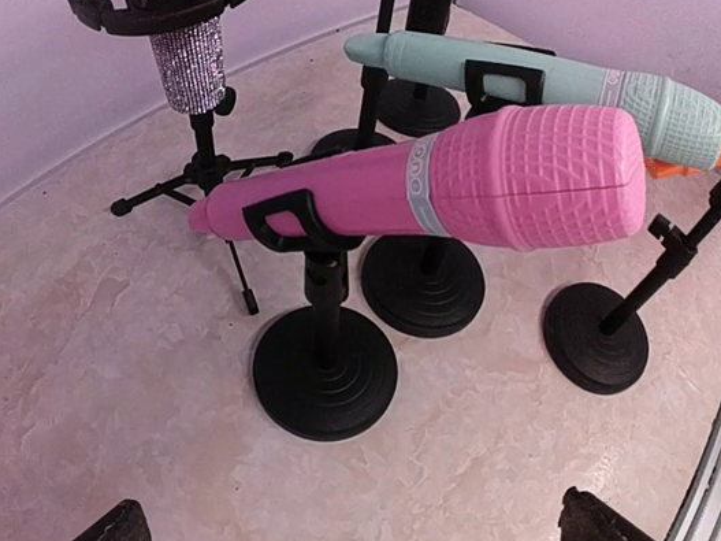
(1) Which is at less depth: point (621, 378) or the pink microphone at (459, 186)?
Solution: The pink microphone at (459, 186)
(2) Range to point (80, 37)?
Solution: 0.411 m
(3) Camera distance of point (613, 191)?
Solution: 0.110 m
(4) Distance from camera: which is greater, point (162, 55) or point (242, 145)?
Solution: Point (242, 145)
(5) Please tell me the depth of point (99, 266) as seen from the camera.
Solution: 0.405 m
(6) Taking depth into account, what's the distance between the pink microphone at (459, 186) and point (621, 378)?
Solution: 0.349 m
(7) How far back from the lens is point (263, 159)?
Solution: 0.460 m
